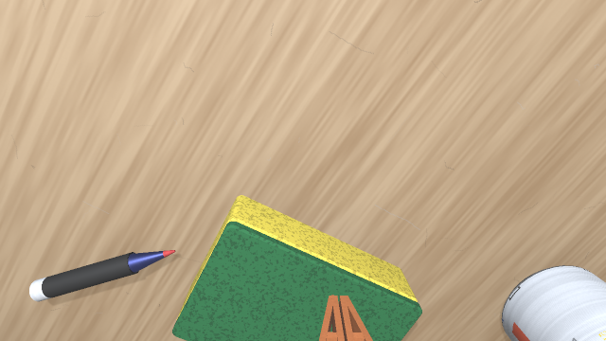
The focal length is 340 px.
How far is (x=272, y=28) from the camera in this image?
6.45 inches

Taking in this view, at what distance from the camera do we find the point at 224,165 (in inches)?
7.28

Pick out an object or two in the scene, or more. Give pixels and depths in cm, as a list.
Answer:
- sponge [288, 283]: 16.7 cm
- marker [94, 274]: 19.0 cm

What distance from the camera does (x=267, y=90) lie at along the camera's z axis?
173 millimetres

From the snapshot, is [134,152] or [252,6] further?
[134,152]

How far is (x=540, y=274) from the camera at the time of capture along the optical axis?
20.9 centimetres

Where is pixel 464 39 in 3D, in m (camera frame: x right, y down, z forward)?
(0.080, -0.065, 0.169)

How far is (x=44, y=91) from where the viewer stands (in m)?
0.169

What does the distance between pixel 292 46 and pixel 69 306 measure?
0.671 ft

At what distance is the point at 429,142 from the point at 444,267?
3.25 inches

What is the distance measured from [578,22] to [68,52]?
9.80 inches

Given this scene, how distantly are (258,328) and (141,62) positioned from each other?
145 millimetres

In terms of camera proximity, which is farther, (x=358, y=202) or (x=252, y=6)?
(x=358, y=202)

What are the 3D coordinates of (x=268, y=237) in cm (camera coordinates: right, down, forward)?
(-1.6, 3.2, 16.2)

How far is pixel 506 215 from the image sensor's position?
0.202 meters

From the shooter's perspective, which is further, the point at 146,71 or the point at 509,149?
the point at 509,149

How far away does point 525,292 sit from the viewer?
207mm

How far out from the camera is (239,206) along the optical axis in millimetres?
175
